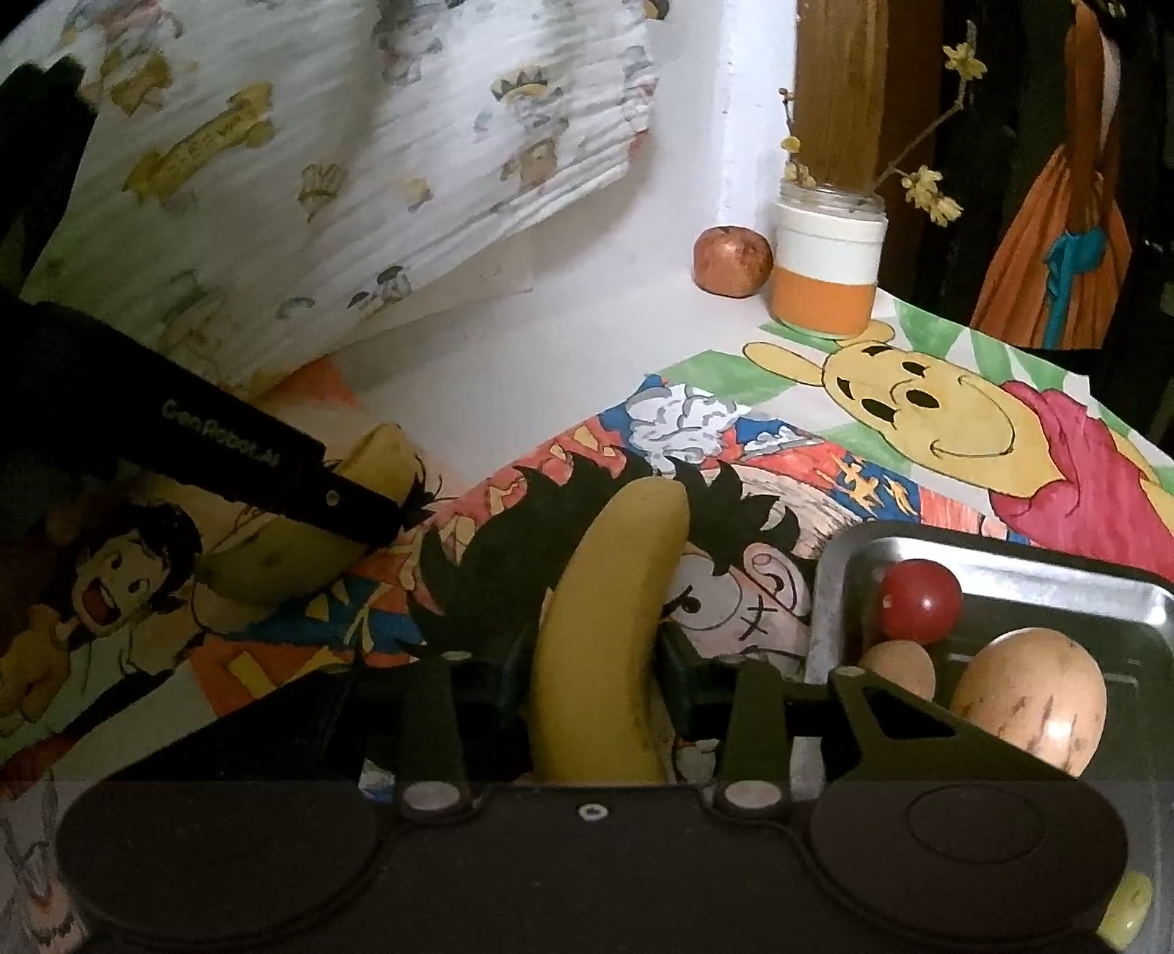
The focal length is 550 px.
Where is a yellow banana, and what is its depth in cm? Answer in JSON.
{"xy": [593, 654], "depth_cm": 11.8}
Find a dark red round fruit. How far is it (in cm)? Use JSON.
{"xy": [919, 597], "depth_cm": 15.5}
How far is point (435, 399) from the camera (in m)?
0.291
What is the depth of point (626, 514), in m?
0.157
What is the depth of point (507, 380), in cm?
30.9
